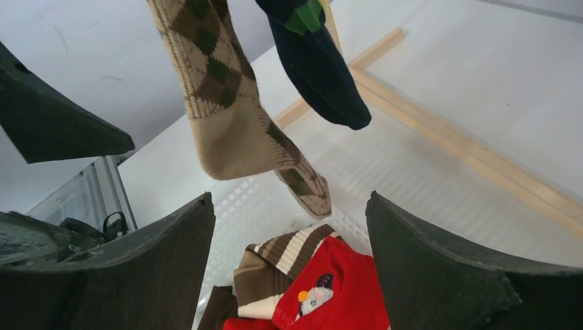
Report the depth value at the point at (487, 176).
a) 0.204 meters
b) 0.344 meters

b)

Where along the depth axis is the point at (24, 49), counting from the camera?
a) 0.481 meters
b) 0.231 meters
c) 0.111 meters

a)

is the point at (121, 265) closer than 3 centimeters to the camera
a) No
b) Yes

a)

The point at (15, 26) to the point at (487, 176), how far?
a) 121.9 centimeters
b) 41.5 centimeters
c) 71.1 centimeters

c)

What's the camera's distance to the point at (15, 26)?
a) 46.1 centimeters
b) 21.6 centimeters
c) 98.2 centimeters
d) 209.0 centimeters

a)

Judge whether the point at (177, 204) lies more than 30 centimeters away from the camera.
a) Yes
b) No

a)

